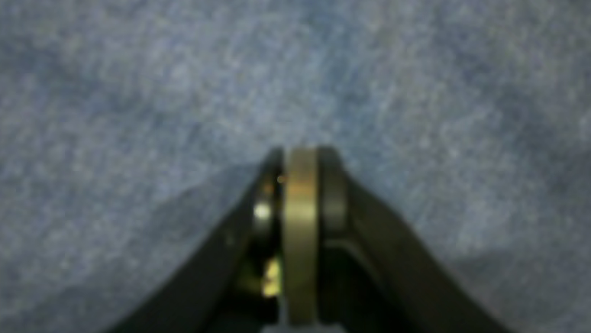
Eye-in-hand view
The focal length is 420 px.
how far away is the fabric at (309,40) from the camera in this shot
Report lengths in inches. Round it. Use a full sentence.
The fabric at (309,40) has a depth from the camera of 5 inches.
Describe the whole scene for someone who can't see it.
A mottled blue-grey surface that looks like fabric fills most of the view, with darker bands running across it. A dark shape with a yellowish-brown vertical strip rises from the bottom edge near the middle. No other distinct objects can be made out.
what depth is the surface at (295,125) at
Report lengths in inches. Round it. Use a full sentence.
In this image, the depth of the surface at (295,125) is roughly 5 inches.
Between the surface at (418,25) and the surface at (26,234), how far is it (inches)? Round it. Use a full sentence.
Taking depth into account, the surface at (26,234) and the surface at (418,25) are 5 inches apart.
So how far away from us is the surface at (6,69) in this picture (inches)? Round it. Tell me briefly.
The camera depth at the surface at (6,69) is 5 inches.
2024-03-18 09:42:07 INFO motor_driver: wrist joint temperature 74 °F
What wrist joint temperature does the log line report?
The log reports a wrist joint temperature of 74 °F.
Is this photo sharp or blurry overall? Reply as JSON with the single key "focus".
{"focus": "blurry"}
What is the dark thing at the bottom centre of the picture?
Probably the camera's own gripper
